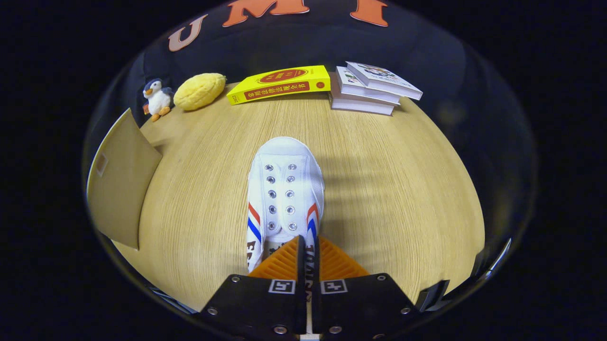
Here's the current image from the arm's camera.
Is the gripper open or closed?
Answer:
The gripper looks closed, with its orange fingers together at the bottom of the view.
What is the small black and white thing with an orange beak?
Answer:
It is a toy penguin.
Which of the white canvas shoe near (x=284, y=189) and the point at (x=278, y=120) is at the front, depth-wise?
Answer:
the white canvas shoe near (x=284, y=189)
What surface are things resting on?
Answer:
They are resting on a light wooden tabletop.
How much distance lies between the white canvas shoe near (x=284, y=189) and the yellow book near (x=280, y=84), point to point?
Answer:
30.0 cm
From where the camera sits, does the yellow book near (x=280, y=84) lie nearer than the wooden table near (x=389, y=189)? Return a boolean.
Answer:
false
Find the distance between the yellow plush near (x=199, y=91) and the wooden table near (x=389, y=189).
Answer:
51.3 cm
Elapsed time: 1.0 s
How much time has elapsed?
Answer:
1.0 s
